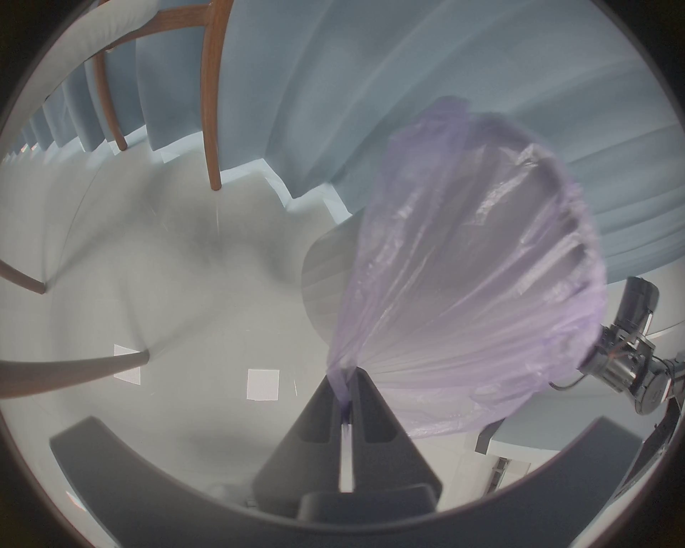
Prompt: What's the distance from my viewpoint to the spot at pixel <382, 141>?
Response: The depth is 13.1 in.

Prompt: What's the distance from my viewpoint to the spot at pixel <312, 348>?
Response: The depth is 17.3 in.

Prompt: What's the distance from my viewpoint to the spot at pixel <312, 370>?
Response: The depth is 16.6 in.

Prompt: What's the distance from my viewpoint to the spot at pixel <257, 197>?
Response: The depth is 17.1 in.

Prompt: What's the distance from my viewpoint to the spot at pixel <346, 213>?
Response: The depth is 21.0 in.

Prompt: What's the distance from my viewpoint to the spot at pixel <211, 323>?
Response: The depth is 13.2 in.

